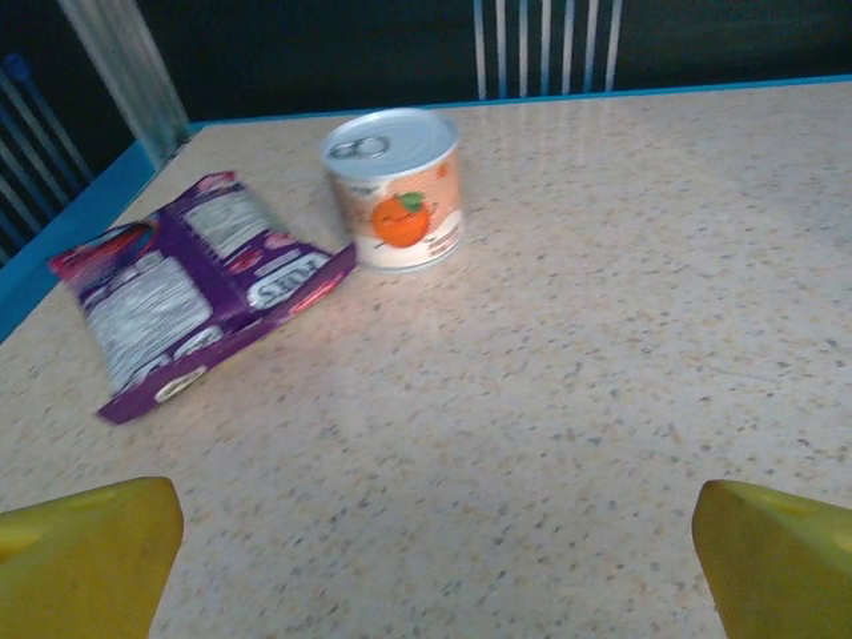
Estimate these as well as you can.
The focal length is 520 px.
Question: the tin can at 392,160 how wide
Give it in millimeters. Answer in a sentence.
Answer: The tin can at 392,160 is roughly 65 millimeters across.

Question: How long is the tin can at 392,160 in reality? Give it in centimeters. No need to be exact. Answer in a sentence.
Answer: The longest visible dimension of the tin can at 392,160 is 9 centimeters.

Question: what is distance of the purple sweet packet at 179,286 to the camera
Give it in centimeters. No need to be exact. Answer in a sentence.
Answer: Measured from the camera, the purple sweet packet at 179,286 is 27 centimeters away.

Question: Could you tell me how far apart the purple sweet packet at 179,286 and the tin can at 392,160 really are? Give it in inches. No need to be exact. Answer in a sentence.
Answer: The direct distance between the purple sweet packet at 179,286 and the tin can at 392,160 works out to 5 inches.

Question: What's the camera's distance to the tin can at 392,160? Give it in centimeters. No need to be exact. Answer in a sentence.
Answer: In camera coordinates, the tin can at 392,160 has a depth of 26 centimeters.

